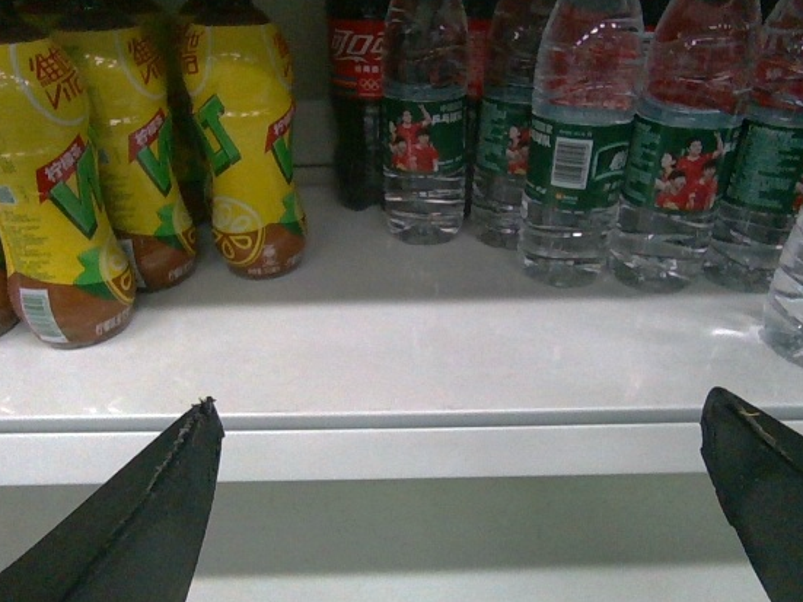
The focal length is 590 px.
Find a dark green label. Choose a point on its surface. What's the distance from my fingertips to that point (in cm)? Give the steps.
Where the fingertips would meet: at (455, 429), depth ≈ 10.0 cm
Dark green label: at (577, 161), depth ≈ 35.8 cm
Forward = object depth - fingertip depth = 35.8 - 10.0 = 25.8 cm
Right of the fingertips ≈ 9.7 cm
Down from the fingertips ≈ -10.6 cm
Straight-line distance = √(forward² + right² + down²) = √(25.8² + 9.7² + (-10.6)²) = 29.5 cm
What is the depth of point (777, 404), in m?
0.31
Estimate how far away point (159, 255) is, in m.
0.39
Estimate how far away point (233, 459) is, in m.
0.30
